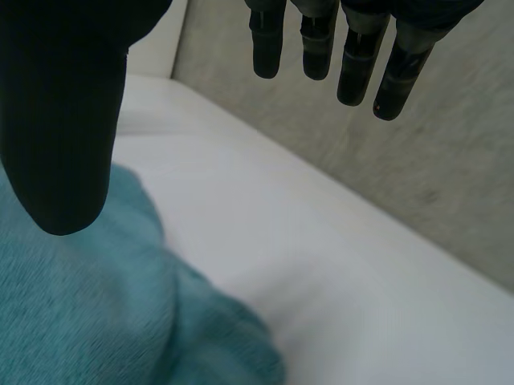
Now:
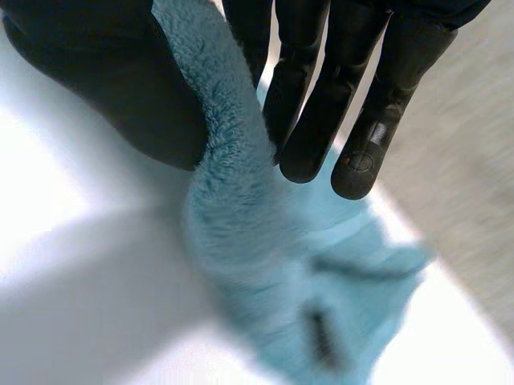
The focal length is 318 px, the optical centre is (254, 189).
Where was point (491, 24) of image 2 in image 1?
[480, 56]
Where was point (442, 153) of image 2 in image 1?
[487, 189]
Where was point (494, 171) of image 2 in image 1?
out of view
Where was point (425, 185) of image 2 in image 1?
[482, 227]
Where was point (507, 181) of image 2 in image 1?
out of view
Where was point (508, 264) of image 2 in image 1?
out of view
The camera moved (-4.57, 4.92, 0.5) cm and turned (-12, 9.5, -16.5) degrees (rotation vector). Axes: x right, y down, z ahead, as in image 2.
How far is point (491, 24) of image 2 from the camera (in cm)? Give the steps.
Match in image 1: (480, 56)
Lens distortion: small
With the camera's turn undone = (480, 56) rotated by (12, -9.5, 16.5) degrees = (460, 55)
Parallax in x = 460 - 491 = -31 px
Pixels from centre = 460 - 254 = 206 px
Depth = (focal length * move right - pixels from centre * move ahead) / parallax = (318 * (-4.57) - 206 * 0.5) / (-31) = (-1453.26 - 103) / (-31) = -1556.26 / (-31) = 50.2 cm
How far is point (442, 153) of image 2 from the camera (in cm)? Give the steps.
Match in image 1: (487, 189)
Lens distortion: small
With the camera's turn undone = (487, 189) rotated by (12, -9.5, 16.5) degrees = (415, 179)
Parallax in x = 415 - 442 = -27 px
Pixels from centre = 415 - 254 = 161 px
Depth = (focal length * move right - pixels from centre * move ahead) / parallax = (318 * (-4.57) - 161 * 0.5) / (-27) = (-1453.26 - 80.5) / (-27) = -1533.76 / (-27) = 56.8 cm
